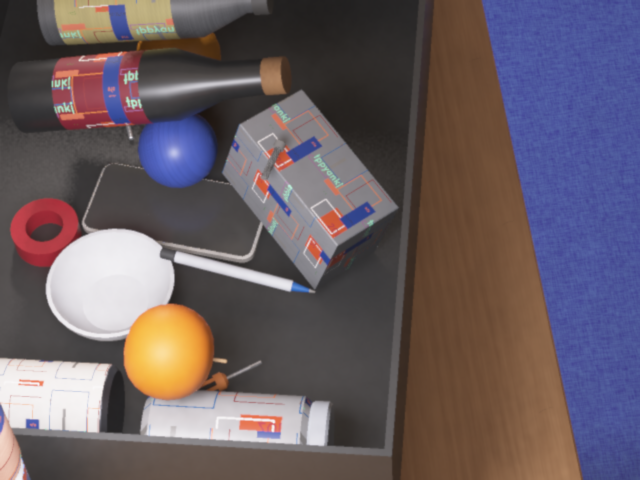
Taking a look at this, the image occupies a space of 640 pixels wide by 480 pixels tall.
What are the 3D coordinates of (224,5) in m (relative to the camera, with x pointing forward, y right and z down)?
(1.445, -0.079, -0.194)

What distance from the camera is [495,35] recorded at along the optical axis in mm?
2488

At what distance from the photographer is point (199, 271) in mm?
1453

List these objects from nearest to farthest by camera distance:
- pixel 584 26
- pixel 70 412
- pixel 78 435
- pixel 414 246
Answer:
1. pixel 78 435
2. pixel 70 412
3. pixel 414 246
4. pixel 584 26

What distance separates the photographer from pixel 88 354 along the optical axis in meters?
1.41

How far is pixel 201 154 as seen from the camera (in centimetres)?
145.0

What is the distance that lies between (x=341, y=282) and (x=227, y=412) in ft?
0.64

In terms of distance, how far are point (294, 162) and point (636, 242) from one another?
100.0cm

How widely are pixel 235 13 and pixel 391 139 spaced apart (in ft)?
0.59

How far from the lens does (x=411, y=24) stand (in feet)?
5.22

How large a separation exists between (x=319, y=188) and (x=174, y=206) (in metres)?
0.16

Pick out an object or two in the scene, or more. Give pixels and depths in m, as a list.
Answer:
- phone [175, 213]: 1.477 m
- pen [232, 270]: 1.408 m

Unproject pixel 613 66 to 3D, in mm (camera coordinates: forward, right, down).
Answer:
(2447, 411, -243)

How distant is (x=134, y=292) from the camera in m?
1.44

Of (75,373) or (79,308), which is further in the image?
(79,308)

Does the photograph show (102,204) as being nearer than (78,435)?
No

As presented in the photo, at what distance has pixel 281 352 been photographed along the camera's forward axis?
140.6 centimetres

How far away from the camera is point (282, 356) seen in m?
1.40
